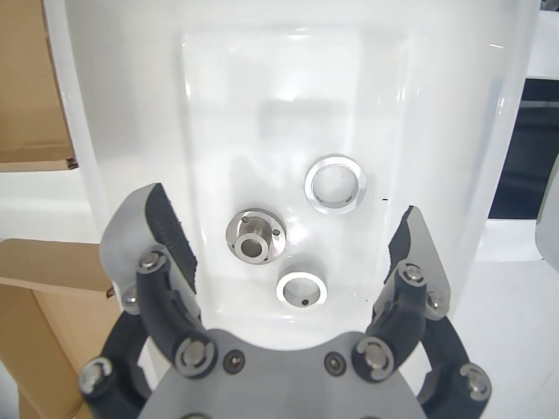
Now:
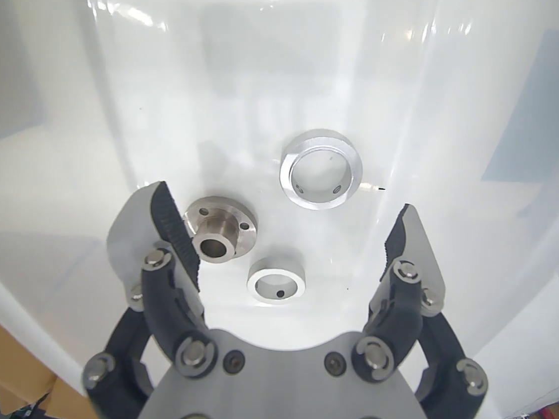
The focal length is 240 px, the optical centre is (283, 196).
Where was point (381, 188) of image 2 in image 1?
[384, 199]
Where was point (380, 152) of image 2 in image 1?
[379, 169]
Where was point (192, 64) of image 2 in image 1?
[245, 112]
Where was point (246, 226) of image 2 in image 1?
[277, 232]
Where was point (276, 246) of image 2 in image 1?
[301, 253]
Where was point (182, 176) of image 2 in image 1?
[230, 191]
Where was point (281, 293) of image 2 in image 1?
[306, 301]
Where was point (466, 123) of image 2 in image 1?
[443, 145]
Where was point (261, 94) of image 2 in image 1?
[290, 131]
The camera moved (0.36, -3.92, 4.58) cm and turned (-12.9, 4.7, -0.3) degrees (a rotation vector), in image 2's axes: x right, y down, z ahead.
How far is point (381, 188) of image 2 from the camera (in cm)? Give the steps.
In image 1: (384, 199)
Lens distortion: small
Corrected for the turn = (384, 199) rotated by (12.9, -4.7, 0.3) degrees = (364, 145)
Parallax in y = 145 - 188 = -43 px
Pixels from centre = 145 - 196 = -51 px
Depth = (focal length × move down - pixels from centre × move ahead) / parallax = (240 × (-3.92) - (-51) × 4.58) / (-43) = (-940.8 - (-233.58)) / (-43) = -707.22 / (-43) = 16.4 cm
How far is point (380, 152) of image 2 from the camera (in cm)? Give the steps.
In image 1: (379, 169)
Lens distortion: small
Corrected for the turn = (379, 169) rotated by (12.9, -4.7, 0.3) degrees = (361, 114)
Parallax in y = 114 - 152 = -38 px
Pixels from centre = 114 - 196 = -82 px
Depth = (focal length × move down - pixels from centre × move ahead) / parallax = (240 × (-3.92) - (-82) × 4.58) / (-38) = (-940.8 - (-375.56)) / (-38) = -565.24 / (-38) = 14.9 cm
